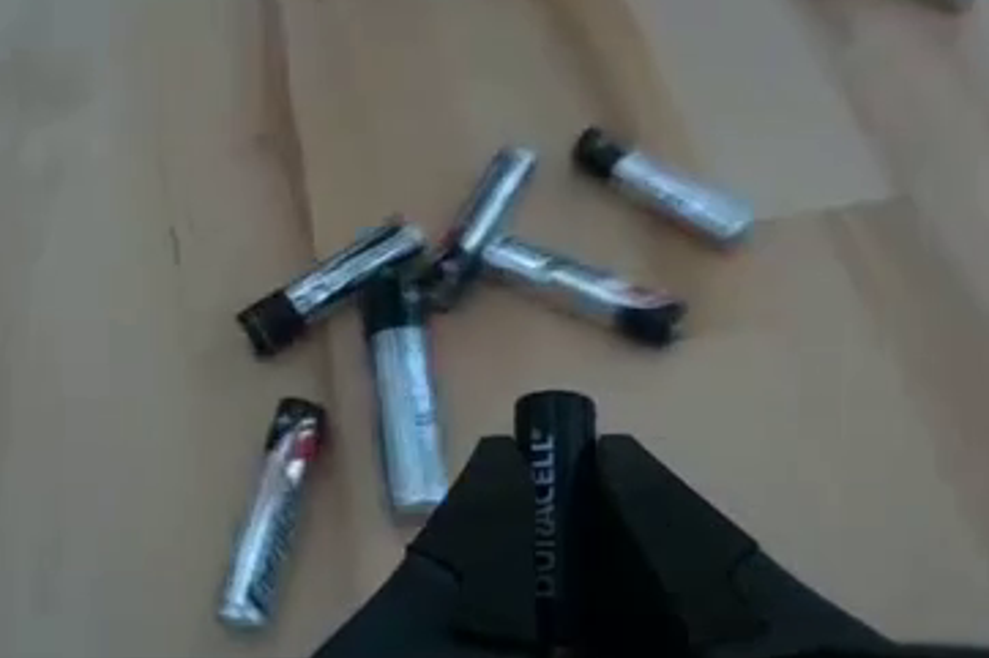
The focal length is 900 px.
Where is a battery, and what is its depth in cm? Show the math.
Location: (299, 419)
Opposite edges: (237, 625), (307, 401)
Apparent size = sqrt((307 - 237)**2 + (625 - 401)**2) = 235 px
Physical size ~ 4.3 cm
Depth = focal length * physical size / apparent size = 900 * 4.3 / 235 = 16.5 cm
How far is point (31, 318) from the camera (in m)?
0.194
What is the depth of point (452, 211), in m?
0.206
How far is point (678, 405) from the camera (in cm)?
18.0
